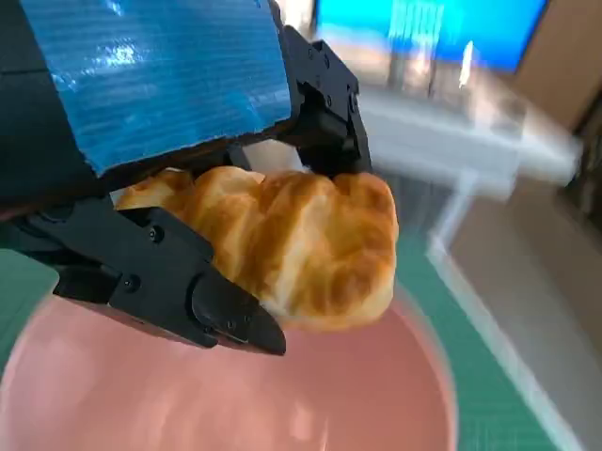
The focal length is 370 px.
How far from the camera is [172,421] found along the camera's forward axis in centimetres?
23.0

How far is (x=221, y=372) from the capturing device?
0.835 feet

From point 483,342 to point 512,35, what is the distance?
897mm

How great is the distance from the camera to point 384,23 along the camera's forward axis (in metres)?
0.927

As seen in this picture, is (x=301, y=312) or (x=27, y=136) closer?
(x=27, y=136)

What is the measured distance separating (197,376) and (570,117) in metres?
3.573

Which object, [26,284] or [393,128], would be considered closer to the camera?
[26,284]

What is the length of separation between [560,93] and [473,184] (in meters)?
2.612

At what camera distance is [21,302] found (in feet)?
0.921

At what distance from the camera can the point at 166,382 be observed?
0.770 feet

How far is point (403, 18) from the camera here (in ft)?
3.003

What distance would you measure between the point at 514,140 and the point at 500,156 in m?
0.062

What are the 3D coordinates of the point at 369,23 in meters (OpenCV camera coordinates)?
(0.176, -0.521, 0.929)

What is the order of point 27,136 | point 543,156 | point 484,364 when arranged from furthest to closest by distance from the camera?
1. point 543,156
2. point 484,364
3. point 27,136

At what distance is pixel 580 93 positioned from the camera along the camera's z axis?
2794 millimetres

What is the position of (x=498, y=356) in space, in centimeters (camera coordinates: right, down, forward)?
(19.5, 12.7, 36.0)

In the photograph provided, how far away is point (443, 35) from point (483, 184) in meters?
0.396

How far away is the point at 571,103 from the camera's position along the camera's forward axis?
2836 mm

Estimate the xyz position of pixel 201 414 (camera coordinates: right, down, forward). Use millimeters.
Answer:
(-64, 122, 239)

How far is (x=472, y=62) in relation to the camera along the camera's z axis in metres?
0.969

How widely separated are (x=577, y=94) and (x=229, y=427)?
354.8 cm

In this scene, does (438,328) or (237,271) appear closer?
(237,271)

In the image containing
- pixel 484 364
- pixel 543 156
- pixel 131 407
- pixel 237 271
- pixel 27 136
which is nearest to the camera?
pixel 27 136
